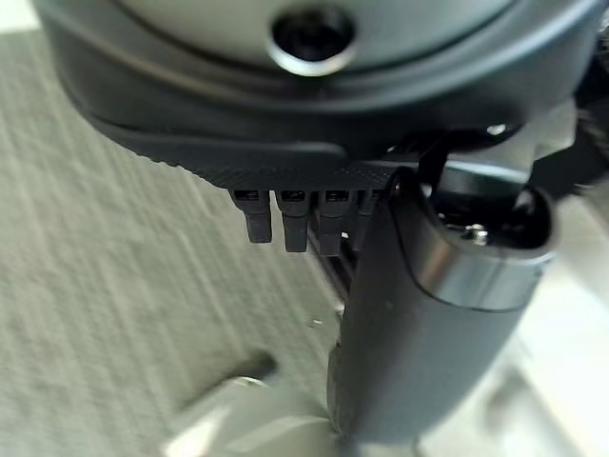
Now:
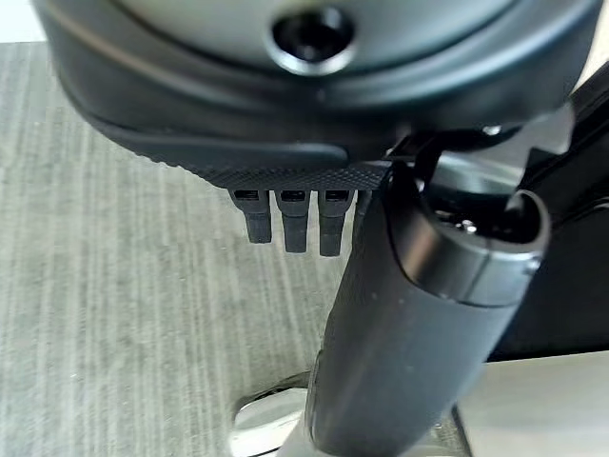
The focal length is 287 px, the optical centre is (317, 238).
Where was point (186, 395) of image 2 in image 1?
[118, 414]
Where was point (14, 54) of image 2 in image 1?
out of view
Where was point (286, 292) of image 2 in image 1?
[199, 283]
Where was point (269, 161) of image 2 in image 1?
on the gripper
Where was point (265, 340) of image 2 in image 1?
[189, 335]
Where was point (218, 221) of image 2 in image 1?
[100, 231]
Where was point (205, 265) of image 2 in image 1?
[98, 281]
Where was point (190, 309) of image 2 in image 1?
[96, 331]
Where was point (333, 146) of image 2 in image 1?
on the gripper
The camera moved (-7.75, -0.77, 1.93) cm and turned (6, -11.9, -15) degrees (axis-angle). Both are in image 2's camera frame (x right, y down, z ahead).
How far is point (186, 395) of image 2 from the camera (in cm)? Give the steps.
Same point in image 1: (118, 414)
Lens distortion: small
Corrected for the turn = (118, 414) rotated by (-6, 11.9, 15) degrees = (149, 384)
Parallax in x = 149 - 186 = -37 px
Pixels from centre = 149 - 317 = -168 px
Depth = (focal length · move right - pixels from centre · move ahead) / parallax = (287 · (-7.75) - (-168) · 1.93) / (-37) = (-2224.25 - (-324.24)) / (-37) = -1900.01 / (-37) = 51.4 cm
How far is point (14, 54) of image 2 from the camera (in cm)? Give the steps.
Same point in image 1: out of view, so can't triangulate
Depth by eye ≈ 70.8 cm
